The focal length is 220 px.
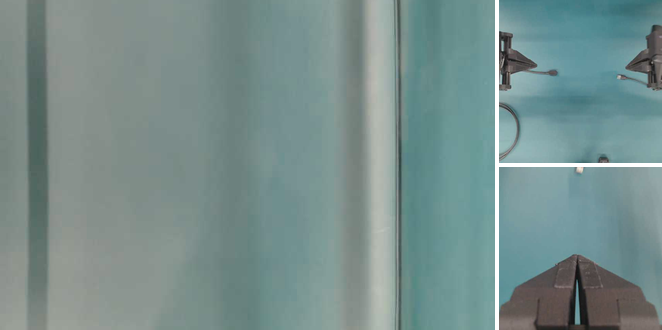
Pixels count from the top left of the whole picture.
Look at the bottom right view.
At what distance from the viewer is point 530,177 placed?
41.8cm

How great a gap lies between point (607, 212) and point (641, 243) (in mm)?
81

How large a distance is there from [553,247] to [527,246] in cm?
4.3

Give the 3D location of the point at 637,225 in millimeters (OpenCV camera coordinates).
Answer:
(97, -39, 376)

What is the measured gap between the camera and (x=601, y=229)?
0.371 m

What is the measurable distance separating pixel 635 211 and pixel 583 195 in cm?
9.8

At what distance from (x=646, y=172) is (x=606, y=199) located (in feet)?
0.347

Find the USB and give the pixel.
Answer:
(580, 170)

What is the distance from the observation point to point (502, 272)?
13.16 inches

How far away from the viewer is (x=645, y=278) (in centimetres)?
34.1

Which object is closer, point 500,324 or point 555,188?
point 500,324

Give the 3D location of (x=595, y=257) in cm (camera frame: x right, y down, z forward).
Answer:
(2.5, 1.4, 35.2)

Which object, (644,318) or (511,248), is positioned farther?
(511,248)

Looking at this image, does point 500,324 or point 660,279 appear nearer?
point 500,324

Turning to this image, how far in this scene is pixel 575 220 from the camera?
38.0 centimetres

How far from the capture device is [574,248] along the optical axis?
356 millimetres

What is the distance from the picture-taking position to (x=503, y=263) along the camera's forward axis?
0.340 m

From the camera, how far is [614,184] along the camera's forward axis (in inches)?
16.25
